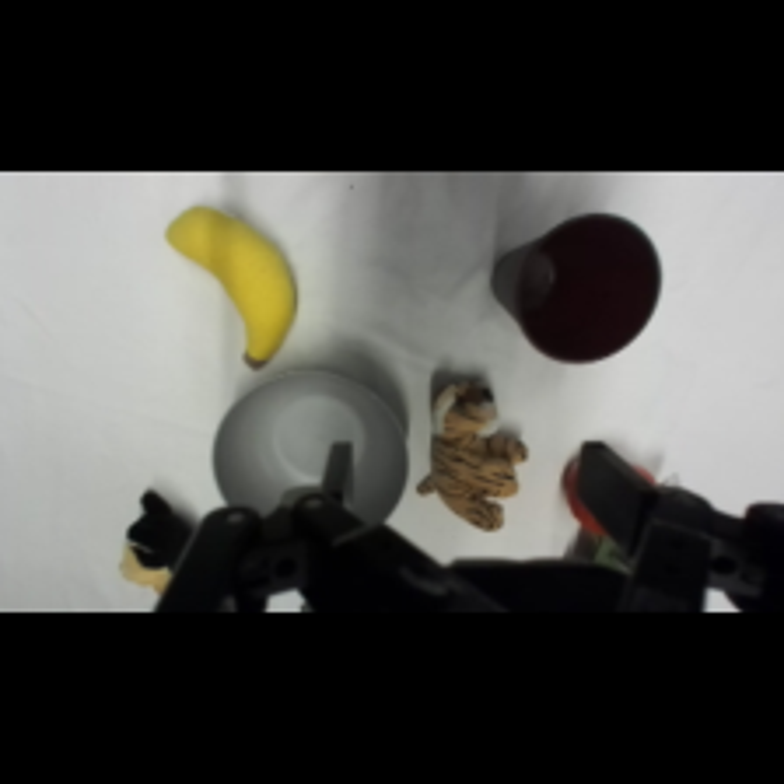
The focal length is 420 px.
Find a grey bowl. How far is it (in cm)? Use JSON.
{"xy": [306, 439], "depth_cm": 43.2}
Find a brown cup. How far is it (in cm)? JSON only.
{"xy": [586, 285], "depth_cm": 34.4}
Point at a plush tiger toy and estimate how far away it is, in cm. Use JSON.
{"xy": [470, 453], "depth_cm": 39.0}
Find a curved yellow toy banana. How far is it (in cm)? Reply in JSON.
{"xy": [239, 281], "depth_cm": 35.3}
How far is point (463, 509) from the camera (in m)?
0.395
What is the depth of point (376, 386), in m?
0.423
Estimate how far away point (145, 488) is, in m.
0.451
